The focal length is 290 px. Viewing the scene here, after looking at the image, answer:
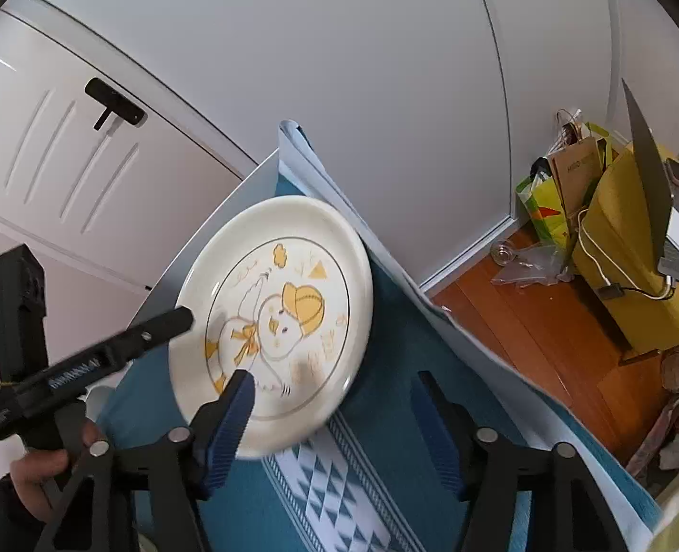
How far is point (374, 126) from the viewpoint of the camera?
0.409 metres

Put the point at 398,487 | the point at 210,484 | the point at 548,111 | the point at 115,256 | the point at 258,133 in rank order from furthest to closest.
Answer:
the point at 115,256 → the point at 548,111 → the point at 258,133 → the point at 398,487 → the point at 210,484

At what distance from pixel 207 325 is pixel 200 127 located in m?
0.248

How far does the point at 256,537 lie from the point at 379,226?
0.534 metres

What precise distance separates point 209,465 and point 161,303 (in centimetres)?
25.0

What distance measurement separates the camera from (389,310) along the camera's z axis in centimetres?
16.5

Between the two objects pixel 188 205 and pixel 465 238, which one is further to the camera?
pixel 188 205

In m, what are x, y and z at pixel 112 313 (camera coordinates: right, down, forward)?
(-1.037, 0.153, 1.052)

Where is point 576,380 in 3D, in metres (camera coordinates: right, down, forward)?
(0.608, 0.248, 0.535)

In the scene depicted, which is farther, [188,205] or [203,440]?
[188,205]

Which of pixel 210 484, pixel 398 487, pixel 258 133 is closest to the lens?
pixel 210 484

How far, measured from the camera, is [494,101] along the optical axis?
44.6 centimetres

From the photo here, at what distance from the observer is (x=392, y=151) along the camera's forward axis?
45.8cm

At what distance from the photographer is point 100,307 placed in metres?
1.005

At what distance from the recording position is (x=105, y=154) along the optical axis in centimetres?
78.1

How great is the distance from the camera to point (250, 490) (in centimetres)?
16.4

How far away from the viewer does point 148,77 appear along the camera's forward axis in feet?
0.737

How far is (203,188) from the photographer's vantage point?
1131 mm

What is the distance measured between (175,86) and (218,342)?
0.294 metres

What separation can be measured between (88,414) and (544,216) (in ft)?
3.197

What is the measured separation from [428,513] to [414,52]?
0.504m

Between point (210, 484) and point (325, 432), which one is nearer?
point (210, 484)

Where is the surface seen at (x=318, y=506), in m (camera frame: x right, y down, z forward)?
(-0.012, 0.140, 0.140)
